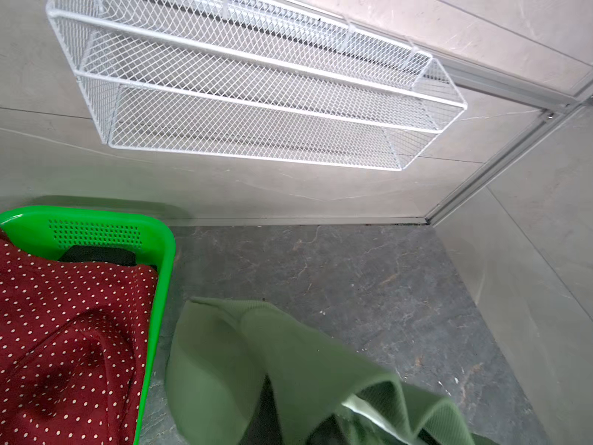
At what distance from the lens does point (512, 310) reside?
67.9cm

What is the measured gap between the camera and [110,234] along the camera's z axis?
0.446m

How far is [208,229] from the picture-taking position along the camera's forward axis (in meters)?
0.576

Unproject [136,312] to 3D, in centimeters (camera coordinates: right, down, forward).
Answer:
(-23.5, 12.3, 36.7)

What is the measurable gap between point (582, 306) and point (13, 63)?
1070 millimetres

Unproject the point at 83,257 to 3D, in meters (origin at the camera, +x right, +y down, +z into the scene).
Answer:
(-0.368, 0.056, 0.429)

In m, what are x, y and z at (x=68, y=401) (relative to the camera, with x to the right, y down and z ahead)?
(-0.254, 0.186, 0.281)

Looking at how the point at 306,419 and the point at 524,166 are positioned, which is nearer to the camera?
the point at 306,419

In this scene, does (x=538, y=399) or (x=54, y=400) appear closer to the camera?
(x=54, y=400)

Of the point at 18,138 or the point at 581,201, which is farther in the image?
the point at 581,201

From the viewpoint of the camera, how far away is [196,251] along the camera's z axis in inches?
21.23

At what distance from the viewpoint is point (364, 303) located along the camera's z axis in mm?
600

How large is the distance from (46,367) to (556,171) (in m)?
1.012

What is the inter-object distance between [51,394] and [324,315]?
434mm

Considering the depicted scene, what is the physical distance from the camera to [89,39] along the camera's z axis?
0.722 feet

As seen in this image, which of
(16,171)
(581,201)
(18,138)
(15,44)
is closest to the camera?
(15,44)

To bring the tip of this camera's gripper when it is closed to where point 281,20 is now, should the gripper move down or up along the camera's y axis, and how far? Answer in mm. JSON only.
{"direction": "up", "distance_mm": 281}

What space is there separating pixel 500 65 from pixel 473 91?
0.051 metres

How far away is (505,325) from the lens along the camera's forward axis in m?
0.693

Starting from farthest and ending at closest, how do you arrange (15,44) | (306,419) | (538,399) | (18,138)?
1. (538,399)
2. (18,138)
3. (15,44)
4. (306,419)

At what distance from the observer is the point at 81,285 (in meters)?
0.386

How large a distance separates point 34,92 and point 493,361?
100.8cm

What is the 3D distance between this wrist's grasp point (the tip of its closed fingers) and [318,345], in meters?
0.014

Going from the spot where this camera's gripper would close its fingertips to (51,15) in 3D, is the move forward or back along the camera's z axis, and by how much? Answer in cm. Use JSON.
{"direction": "forward", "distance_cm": 7.2}

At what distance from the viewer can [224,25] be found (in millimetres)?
290

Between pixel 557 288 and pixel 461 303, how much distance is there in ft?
0.647

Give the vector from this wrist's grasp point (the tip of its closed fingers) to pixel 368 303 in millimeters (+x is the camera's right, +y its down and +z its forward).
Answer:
(173, 133, 504)
